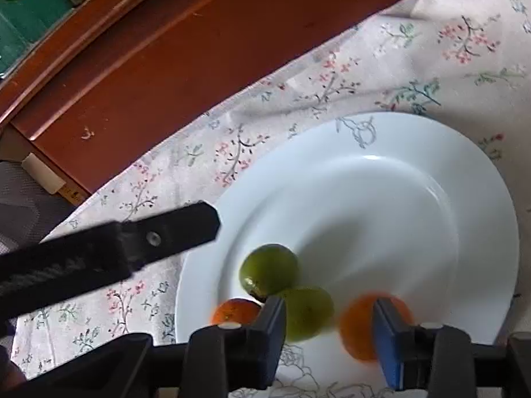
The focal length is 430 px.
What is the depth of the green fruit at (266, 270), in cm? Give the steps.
Actual size ≈ 3.3 cm
Edge pixels: (241, 285), (295, 255)
Size in the image = √((295 − 241)² + (285 − 255)²) = 62 px
Depth = focal length × actual size ÷ size in the image = 430 × 3.3 ÷ 62 = 22.9 cm
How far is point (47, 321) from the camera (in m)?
0.349
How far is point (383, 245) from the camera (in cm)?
22.5
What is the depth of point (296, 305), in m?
0.199
